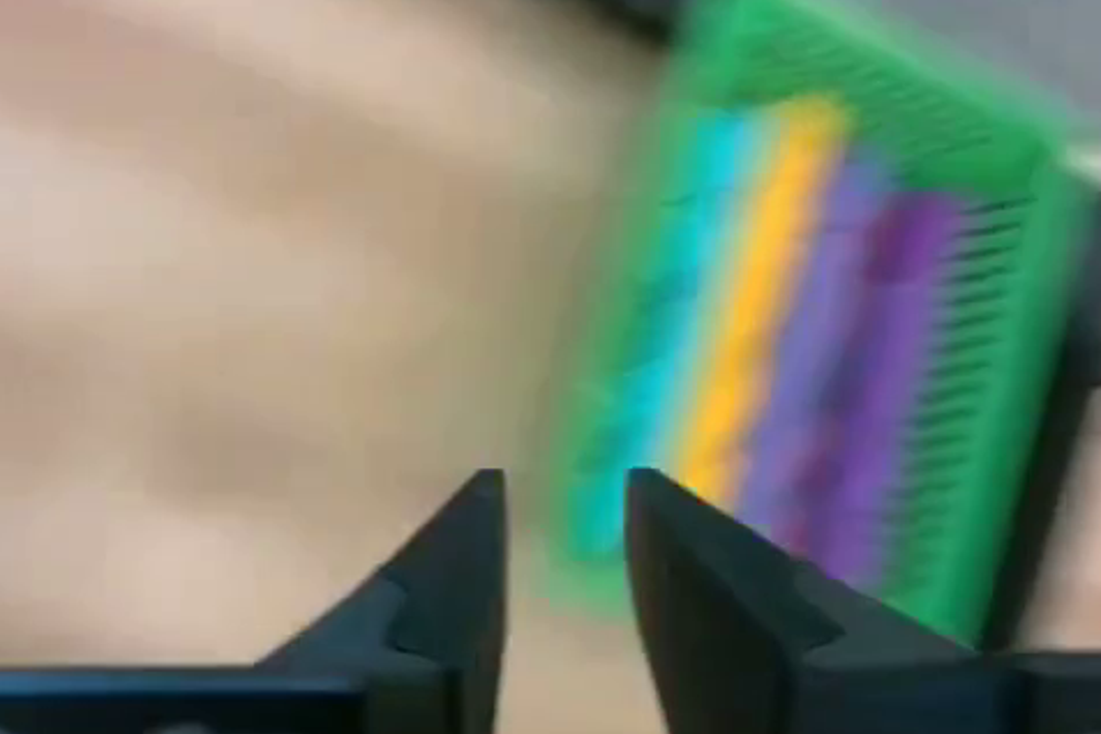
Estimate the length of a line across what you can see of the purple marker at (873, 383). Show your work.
Real span ≈ 2.0 cm
Opposite edges: (847, 378), (917, 394)
Span in pixels = √((917 − 847)² + (394 − 378)²) = 72 px
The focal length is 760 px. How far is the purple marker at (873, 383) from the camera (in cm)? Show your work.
Depth = focal length × real span ÷ span in pixels = 760 × 2.0 ÷ 72 = 21.1 cm
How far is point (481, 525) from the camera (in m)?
0.084
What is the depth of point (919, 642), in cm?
6.1
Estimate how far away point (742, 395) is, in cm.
21.0
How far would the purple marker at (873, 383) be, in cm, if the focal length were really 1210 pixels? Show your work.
Depth = focal length × real span ÷ span in pixels = 1210 × 2.0 ÷ 72 = 33.6 cm
